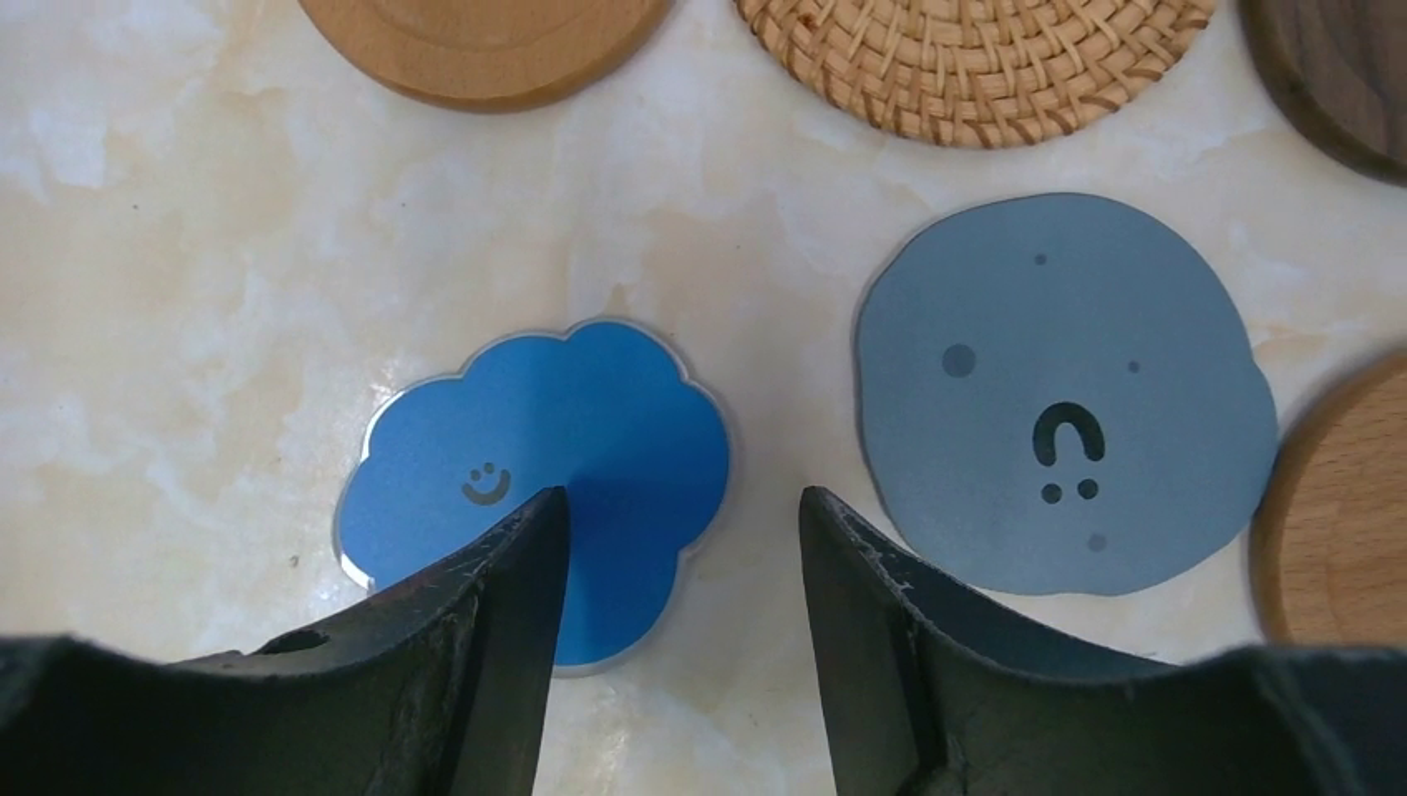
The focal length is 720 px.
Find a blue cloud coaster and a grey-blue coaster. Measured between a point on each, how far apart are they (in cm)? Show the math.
Blue cloud coaster: pixel (578, 413), depth ≈ 15.3 cm
Grey-blue coaster: pixel (1072, 431), depth ≈ 14.8 cm
Gap in the image plane ≈ 10.3 cm
Depth gap = 15.3 - 14.8 = 0.5 cm
Straight-line distance = √(gap in the image plane² + depth gap²) = √(10.3² + 0.5²) = 10.3 cm
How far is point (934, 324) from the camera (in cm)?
14.9
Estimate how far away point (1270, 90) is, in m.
0.146
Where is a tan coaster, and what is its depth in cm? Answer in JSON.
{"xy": [964, 73], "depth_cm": 14.4}
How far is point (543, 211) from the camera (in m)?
0.153
